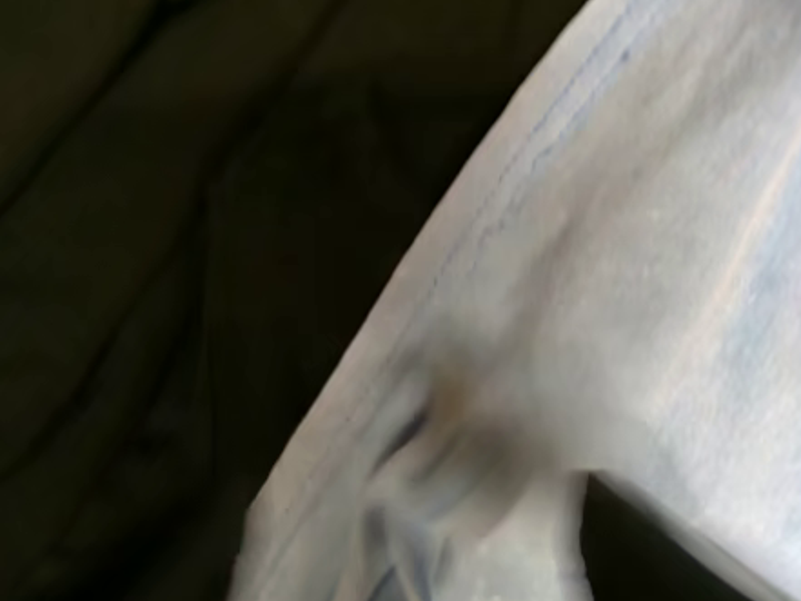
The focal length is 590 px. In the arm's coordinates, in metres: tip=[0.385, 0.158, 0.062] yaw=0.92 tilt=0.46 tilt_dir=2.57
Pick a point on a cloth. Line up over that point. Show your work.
Cloth: pixel (698, 258)
Going straight down, the gripper lands at: (420, 416)
Gap right in the image ≈ 0.071 m
Gap up in the image ≈ 0.042 m
Image right, in the arm's axes = (cos(yaw), sin(yaw)) = (cos(0.92), sin(0.92)) = (0.606, 0.796)
Image up, in the arm's axes = (-sin(yaw), cos(yaw)) = (-0.796, 0.606)
Move = gap right × image right + gap up × image up = 0.071 × (0.606, 0.796) + 0.042 × (-0.796, 0.606) = (0.010, 0.082) m
Goal = tip + move = (0.385, 0.158) + (0.010, 0.082) = (0.395, 0.240) m
Length of the move = √(0.010² + 0.082²) = 0.083 m
Lined up to begin with (within 0.02 m)? 0.083 ≥ 0.02, so no
